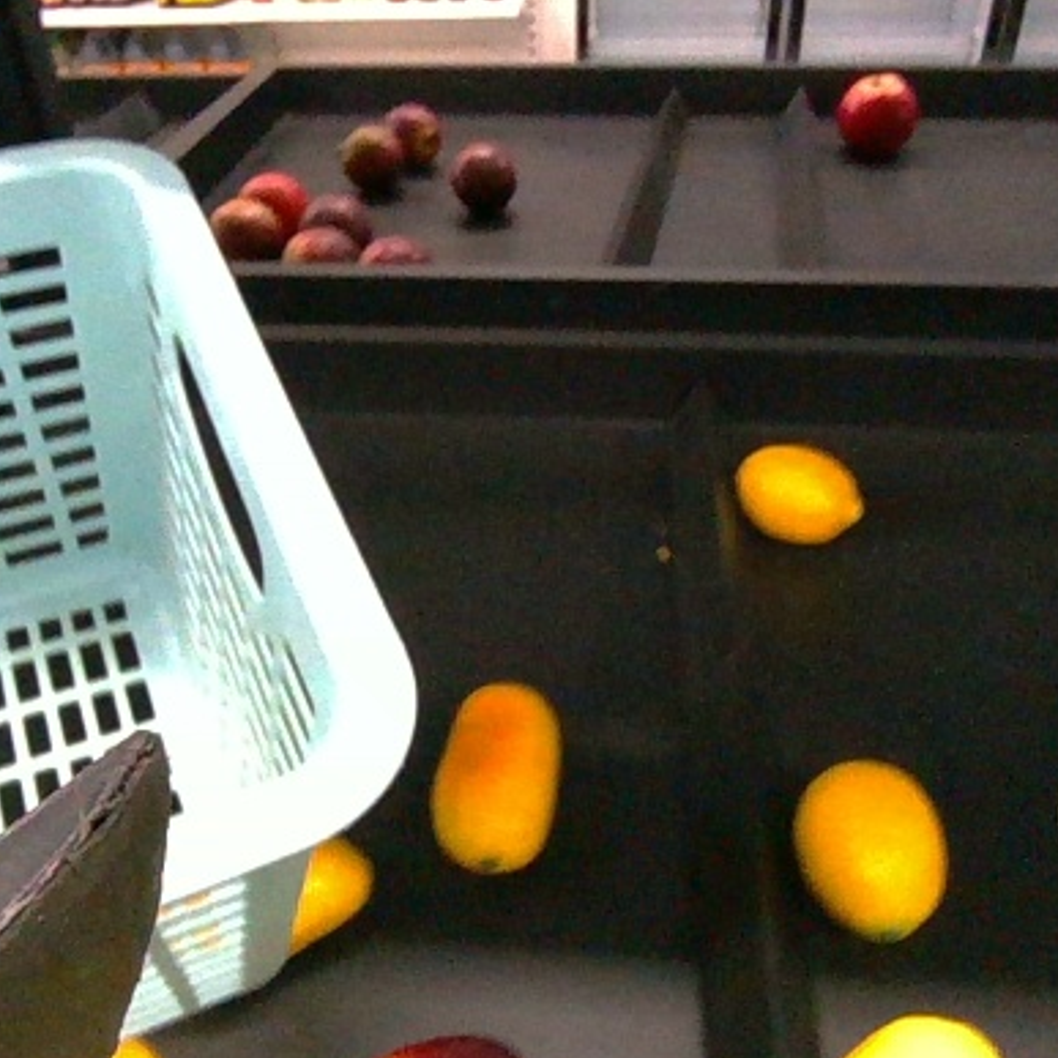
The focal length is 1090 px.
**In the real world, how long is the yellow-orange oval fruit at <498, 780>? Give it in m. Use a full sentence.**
The maximum extent of the yellow-orange oval fruit at <498, 780> is roughly 0.094 metres.

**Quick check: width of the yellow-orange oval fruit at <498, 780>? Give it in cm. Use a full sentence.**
The true width of the yellow-orange oval fruit at <498, 780> is 6.1 centimetres.

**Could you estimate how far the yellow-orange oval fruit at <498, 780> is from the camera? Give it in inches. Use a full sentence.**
Seen from the camera, the yellow-orange oval fruit at <498, 780> lies at a depth of 20.6 inches.

